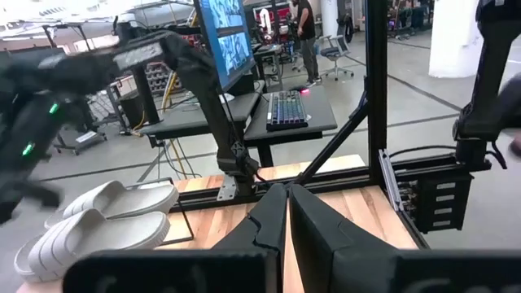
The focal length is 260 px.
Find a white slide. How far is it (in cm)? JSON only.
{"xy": [120, 203], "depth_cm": 54.4}
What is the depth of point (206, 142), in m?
3.249
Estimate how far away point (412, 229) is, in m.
0.558
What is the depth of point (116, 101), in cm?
424.7
